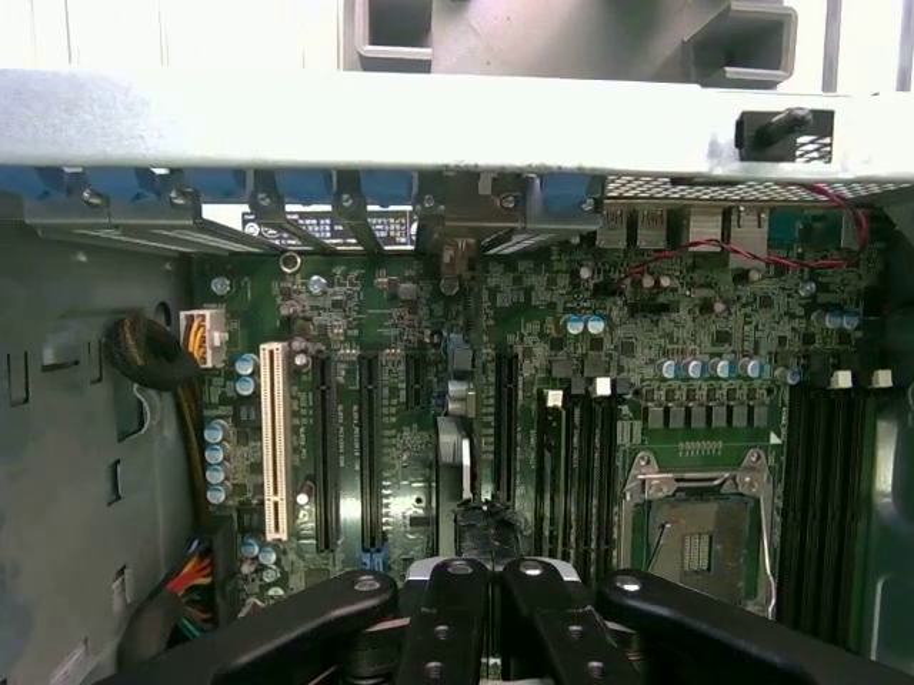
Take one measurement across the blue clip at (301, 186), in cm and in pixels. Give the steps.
Real size: about 1.2 cm
Edges: (277, 186), (332, 186)
Apparent size = 332 - 277 = 55 px
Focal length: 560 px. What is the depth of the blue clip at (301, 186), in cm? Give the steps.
Depth = focal length * real size / apparent size = 560 * 1.2 / 55 = 12.2 cm
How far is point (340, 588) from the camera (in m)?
0.097
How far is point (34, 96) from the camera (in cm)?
9.4
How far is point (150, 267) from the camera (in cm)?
21.6
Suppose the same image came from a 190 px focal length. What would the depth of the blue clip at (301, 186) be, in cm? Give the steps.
Depth = focal length * real size / apparent size = 190 * 1.2 / 55 = 4.1 cm
